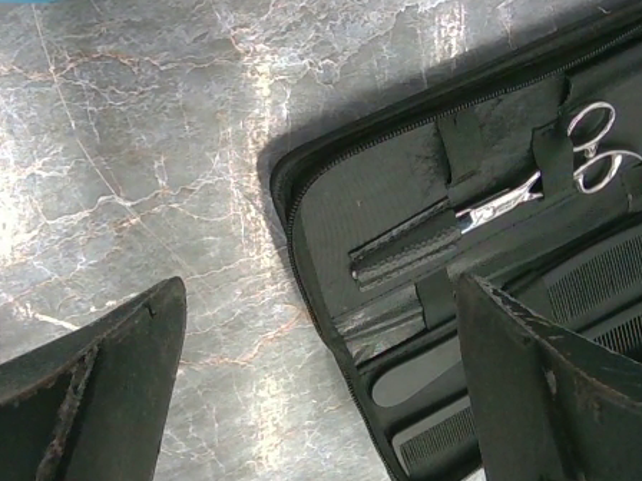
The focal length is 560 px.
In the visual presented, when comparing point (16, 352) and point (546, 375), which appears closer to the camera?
point (546, 375)

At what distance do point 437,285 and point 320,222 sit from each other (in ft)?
0.262

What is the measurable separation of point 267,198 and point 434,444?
16.4cm

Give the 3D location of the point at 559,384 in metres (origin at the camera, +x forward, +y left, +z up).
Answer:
(0.084, -0.036, -0.021)

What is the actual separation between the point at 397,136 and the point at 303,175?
44mm

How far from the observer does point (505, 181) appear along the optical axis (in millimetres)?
269

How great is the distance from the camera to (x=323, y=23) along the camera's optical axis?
0.697 feet

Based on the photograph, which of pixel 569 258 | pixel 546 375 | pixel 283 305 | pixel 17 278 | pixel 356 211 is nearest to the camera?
pixel 546 375

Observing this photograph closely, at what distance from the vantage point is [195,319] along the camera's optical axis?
0.824ft

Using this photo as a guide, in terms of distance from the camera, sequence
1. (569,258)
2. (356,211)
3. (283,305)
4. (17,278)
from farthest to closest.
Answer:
(569,258) > (283,305) > (356,211) > (17,278)

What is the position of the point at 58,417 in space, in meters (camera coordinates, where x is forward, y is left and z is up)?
(0.080, 0.037, -0.025)

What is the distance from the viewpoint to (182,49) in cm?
19.8

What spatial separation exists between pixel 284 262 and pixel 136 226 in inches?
2.63

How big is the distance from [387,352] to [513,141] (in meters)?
0.122

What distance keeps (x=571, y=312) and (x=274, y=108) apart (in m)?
0.202

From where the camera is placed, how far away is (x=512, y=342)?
10.4cm

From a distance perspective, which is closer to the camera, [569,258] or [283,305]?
[283,305]

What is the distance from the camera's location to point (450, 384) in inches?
11.78

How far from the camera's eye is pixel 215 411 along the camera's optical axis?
0.914 ft

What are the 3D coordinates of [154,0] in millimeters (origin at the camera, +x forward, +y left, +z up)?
(188, 57, 82)

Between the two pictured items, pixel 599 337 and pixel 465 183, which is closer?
pixel 465 183

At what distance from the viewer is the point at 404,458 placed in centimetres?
29.9

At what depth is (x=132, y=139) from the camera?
0.206 m
